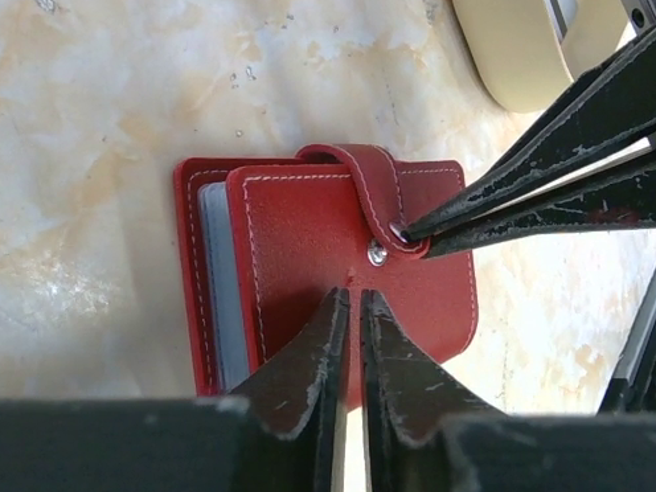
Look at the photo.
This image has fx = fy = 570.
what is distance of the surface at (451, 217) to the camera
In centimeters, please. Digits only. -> 15.5
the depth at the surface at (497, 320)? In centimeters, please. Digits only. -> 27.3
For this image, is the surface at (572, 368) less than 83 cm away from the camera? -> yep
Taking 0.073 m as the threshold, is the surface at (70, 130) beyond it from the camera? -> yep
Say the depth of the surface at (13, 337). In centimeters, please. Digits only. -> 11.8
